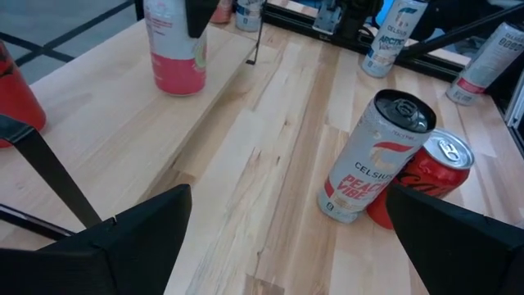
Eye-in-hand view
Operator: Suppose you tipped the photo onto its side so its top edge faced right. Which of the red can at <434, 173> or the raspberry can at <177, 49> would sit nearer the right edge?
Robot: The raspberry can
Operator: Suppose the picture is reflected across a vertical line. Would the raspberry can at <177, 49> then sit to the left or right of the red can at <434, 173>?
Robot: Right
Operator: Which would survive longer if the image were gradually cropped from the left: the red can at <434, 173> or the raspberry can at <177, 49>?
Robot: The red can
